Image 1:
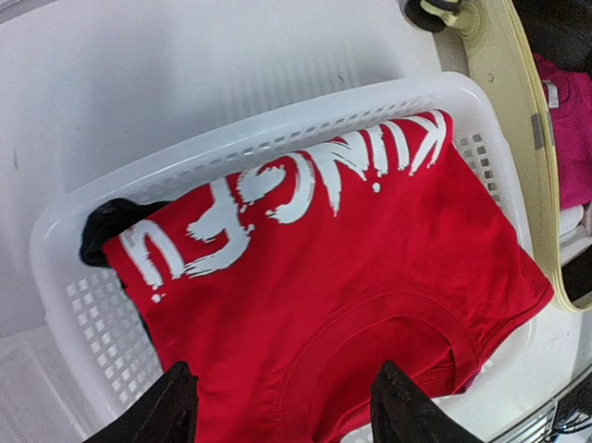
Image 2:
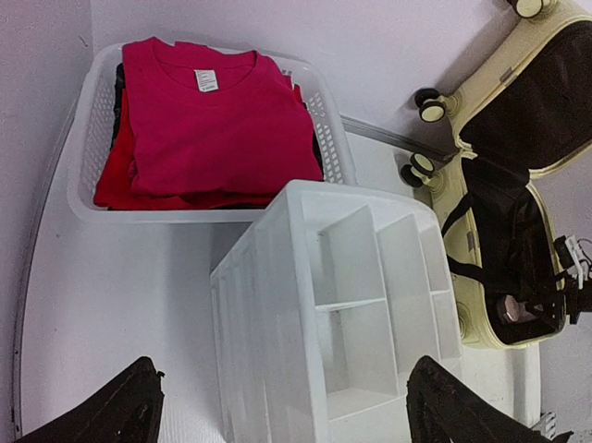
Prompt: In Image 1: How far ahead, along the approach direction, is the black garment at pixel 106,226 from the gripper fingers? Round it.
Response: 9 cm

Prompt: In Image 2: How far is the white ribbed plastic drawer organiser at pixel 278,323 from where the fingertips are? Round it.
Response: 8 cm

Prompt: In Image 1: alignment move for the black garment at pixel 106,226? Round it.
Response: left: 11 cm / up: 1 cm

